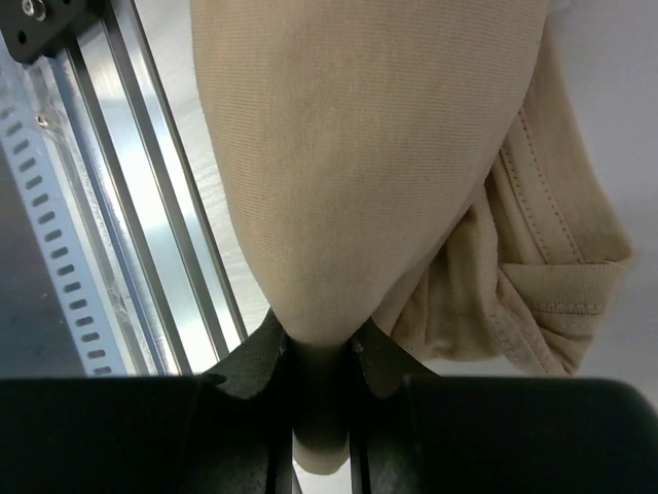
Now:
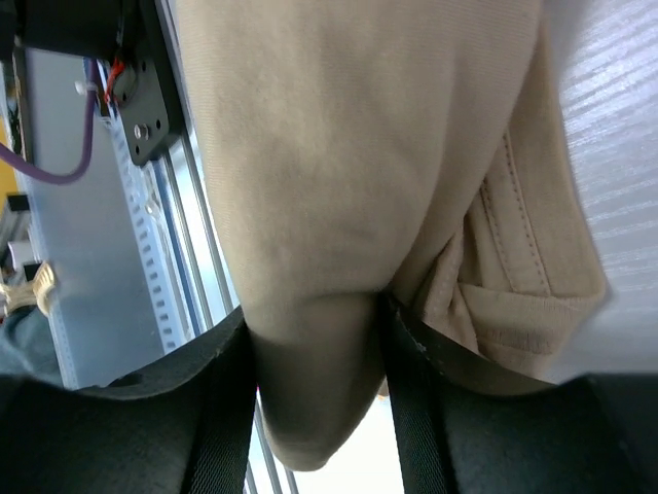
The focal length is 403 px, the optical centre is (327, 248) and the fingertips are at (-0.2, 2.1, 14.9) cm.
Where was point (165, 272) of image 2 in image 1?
[70, 209]
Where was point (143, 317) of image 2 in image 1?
[29, 277]
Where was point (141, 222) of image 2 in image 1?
[24, 146]
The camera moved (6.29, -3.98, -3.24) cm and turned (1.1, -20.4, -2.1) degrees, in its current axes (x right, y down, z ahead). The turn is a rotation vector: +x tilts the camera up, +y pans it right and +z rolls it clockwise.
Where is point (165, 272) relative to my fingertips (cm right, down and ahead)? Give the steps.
Match in image 1: (70, 209)
Lens distortion: small
With the camera's turn undone = (70, 209) rotated by (-1.1, 20.4, 2.1) degrees = (242, 216)
Parallax in x = 242 - 165 = 77 px
Pixels from centre = 242 - 327 = -85 px
Depth = (focal length * move right - pixels from centre * move ahead) / parallax = (403 * 6.29 - (-85) * (-3.24)) / 77 = (2534.87 - 275.4) / 77 = 2259.47 / 77 = 29.3 cm
Right of the camera = (x - centre x) * depth / focal length = (165 - 327) * 29.3 / 403 = -11.8 cm
Down from the camera = (y - centre y) * depth / focal length = (272 - 248) * 29.3 / 403 = 1.7 cm
From the fingertips = (right, down, depth) - fingertips = (-11.8, 1.7, 29.3) - (-0.2, 2.1, 14.9) = (-11.6, -0.4, 14.4) cm
If I closed now, would that point be between the fingertips? no
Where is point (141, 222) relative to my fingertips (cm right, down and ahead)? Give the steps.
Match in image 1: (24, 146)
Lens distortion: small
With the camera's turn undone = (24, 146) rotated by (-1.1, 20.4, 2.1) degrees = (211, 164)
Parallax in x = 211 - 141 = 70 px
Pixels from centre = 211 - 327 = -116 px
Depth = (focal length * move right - pixels from centre * move ahead) / parallax = (403 * 6.29 - (-116) * (-3.24)) / 70 = (2534.87 - 375.84) / 70 = 2159.03 / 70 = 30.8 cm
Right of the camera ~ -14.3 cm
Down from the camera ~ -1.9 cm
From the fingertips = (right, down, depth) - fingertips = (-14.3, -1.9, 30.8) - (-0.2, 2.1, 14.9) = (-14.1, -4.0, 15.9) cm
If I closed now, would that point be between the fingertips? no
